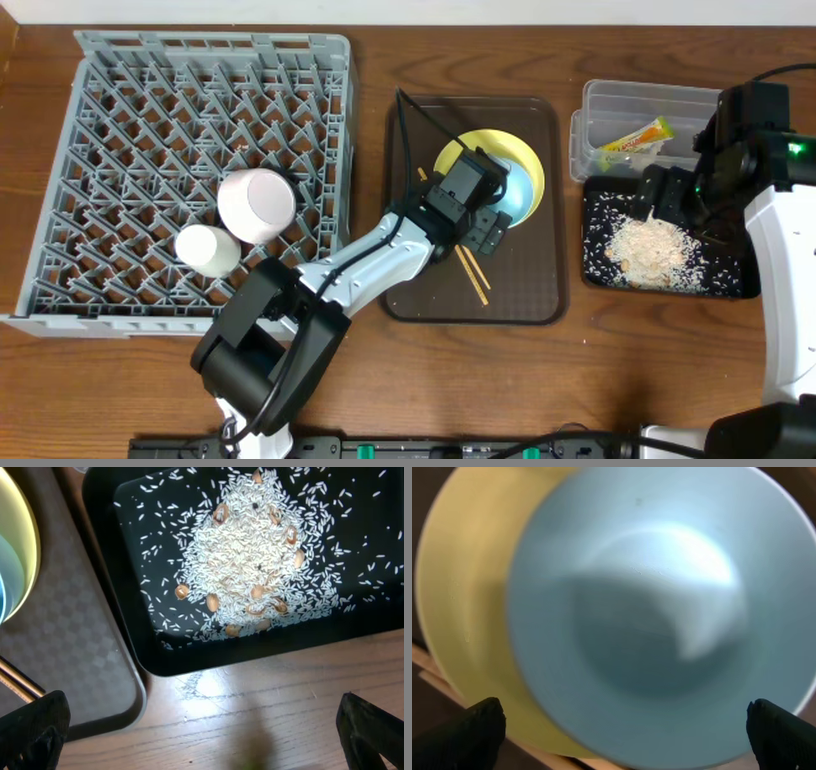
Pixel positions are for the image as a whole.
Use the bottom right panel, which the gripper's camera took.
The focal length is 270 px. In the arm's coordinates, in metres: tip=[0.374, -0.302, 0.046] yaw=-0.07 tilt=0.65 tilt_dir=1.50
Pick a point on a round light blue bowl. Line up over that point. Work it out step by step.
Round light blue bowl: pixel (672, 618)
Spot straight below the gripper: (621, 702)
Error right in the image ≈ 0.027 m
Error up in the image ≈ 0.044 m
Image right, in the arm's axes = (cos(yaw), sin(yaw)) = (cos(-0.07), sin(-0.07)) = (0.998, -0.070)
Image up, in the arm's axes = (-sin(yaw), cos(yaw)) = (0.070, 0.998)
Move = error right × image right + error up × image up = 0.027 × (0.998, -0.070) + 0.044 × (0.070, 0.998) = (0.030, 0.042) m
New position = tip + move = (0.374, -0.302) + (0.030, 0.042) = (0.404, -0.260) m
Length of the move = √(0.030² + 0.042²) = 0.052 m
Lined up before moving (within 0.02 m)? 0.052 ≥ 0.02, so no
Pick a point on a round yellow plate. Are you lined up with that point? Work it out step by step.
Round yellow plate: pixel (462, 593)
Spot straight below the gripper: (621, 702)
Error right in the image ≈ -0.087 m
Error up in the image ≈ 0.057 m
Image right, in the arm's axes = (cos(yaw), sin(yaw)) = (cos(-0.07), sin(-0.07)) = (0.998, -0.070)
Image up, in the arm's axes = (-sin(yaw), cos(yaw)) = (0.070, 0.998)
Move = error right × image right + error up × image up = -0.087 × (0.998, -0.070) + 0.057 × (0.070, 0.998) = (-0.083, 0.063) m
New position = tip + move = (0.374, -0.302) + (-0.083, 0.063) = (0.291, -0.239) m
Length of the move = √((-0.083)² + 0.063²) = 0.104 m
Lined up (within 0.02 m)? 0.104 ≥ 0.02, so no
